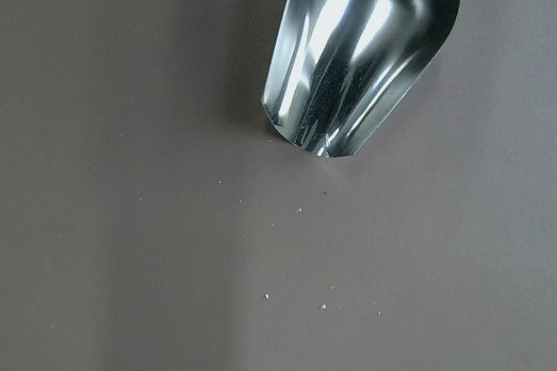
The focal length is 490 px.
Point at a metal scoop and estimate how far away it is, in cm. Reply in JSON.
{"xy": [357, 53], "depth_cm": 30.2}
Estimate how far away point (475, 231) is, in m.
0.331
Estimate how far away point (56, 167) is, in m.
0.329
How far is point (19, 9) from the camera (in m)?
0.322
